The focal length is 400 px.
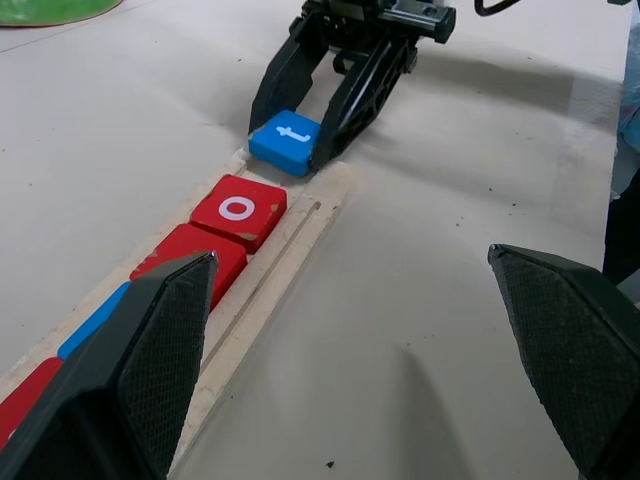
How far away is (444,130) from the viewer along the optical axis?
0.23m

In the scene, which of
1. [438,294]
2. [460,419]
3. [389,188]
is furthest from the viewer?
[389,188]

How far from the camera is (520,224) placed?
0.18 metres

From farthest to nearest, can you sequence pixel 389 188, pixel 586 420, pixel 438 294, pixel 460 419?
pixel 389 188, pixel 438 294, pixel 460 419, pixel 586 420

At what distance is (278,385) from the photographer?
0.13 m

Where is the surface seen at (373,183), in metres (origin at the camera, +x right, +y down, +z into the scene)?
(0.026, -0.029, 0.198)

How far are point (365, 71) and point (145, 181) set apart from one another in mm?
119

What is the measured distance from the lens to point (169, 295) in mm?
74

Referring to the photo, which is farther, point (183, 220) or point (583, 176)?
point (583, 176)

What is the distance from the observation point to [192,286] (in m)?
0.09

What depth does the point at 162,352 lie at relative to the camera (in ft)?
0.23

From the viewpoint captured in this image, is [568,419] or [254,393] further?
[254,393]

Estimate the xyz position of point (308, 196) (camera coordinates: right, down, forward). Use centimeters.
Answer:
(-0.6, -2.1, 18.2)

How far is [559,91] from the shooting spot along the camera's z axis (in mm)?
280

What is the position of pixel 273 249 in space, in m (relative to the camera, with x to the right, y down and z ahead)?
(-0.020, 0.003, 0.161)

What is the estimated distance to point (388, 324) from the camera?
144 millimetres

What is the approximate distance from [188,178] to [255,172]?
0.108ft

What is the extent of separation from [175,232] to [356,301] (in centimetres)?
7.6

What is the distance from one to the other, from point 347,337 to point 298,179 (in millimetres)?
87

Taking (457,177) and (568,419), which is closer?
(568,419)

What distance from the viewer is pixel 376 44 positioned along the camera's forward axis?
200 mm

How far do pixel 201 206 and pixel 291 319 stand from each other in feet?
0.20

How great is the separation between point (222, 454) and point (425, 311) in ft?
0.28
